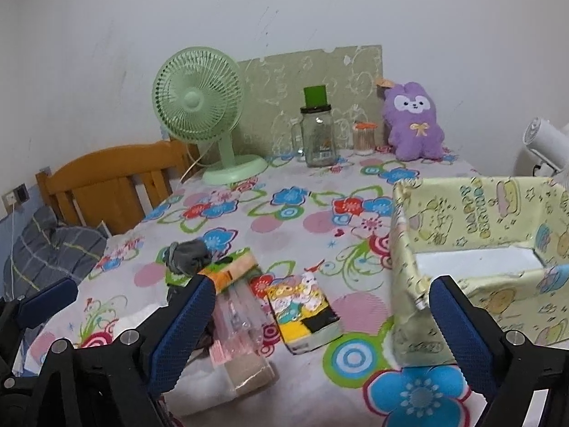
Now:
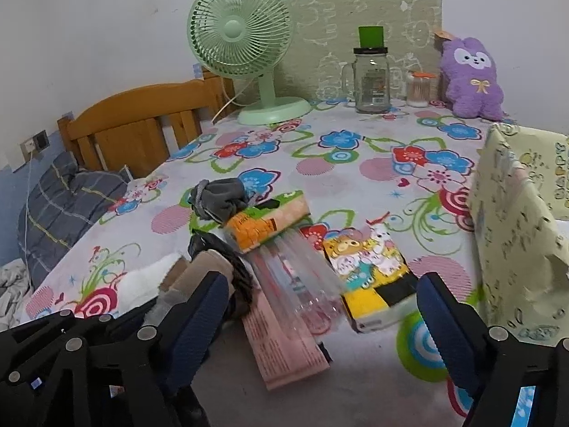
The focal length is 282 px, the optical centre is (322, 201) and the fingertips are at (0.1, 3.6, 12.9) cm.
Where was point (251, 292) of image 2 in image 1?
[213, 328]
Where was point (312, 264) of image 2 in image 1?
[256, 306]
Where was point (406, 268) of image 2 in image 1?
[326, 304]
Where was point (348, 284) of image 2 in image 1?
[281, 319]
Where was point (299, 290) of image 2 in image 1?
[247, 325]
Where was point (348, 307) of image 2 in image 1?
[282, 335]
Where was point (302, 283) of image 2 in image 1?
[249, 320]
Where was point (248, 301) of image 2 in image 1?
[211, 335]
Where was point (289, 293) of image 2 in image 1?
[239, 328]
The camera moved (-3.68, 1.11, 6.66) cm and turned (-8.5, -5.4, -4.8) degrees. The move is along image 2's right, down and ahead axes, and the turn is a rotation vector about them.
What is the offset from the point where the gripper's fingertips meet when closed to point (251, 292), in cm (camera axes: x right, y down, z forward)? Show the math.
In image 1: (213, 328)
Lens distortion: too large to triangulate
Estimated depth ≈ 18.0 cm
Right of the camera ≈ -4.8 cm
Down from the camera ≈ 6.2 cm
From the fingertips = (right, down, depth) - fingertips = (-4.8, 6.2, 18.0) - (0.1, 3.6, 12.9) = (-4.9, 2.6, 5.1) cm
Between the fingers? no
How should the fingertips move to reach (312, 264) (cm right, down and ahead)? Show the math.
In image 1: (256, 306)
Lens distortion: too large to triangulate
Estimated depth ≈ 18.6 cm
Right of the camera = (x - centre x) × depth / focal length = (312 - 322) × 18.6 / 282 = -0.7 cm
Down from the camera = (y - centre y) × depth / focal length = (264 - 201) × 18.6 / 282 = 4.2 cm
From the fingertips = (right, down, depth) - fingertips = (-0.7, 4.2, 18.6) - (0.1, 3.6, 12.9) = (-0.8, 0.6, 5.7) cm
Between the fingers? no
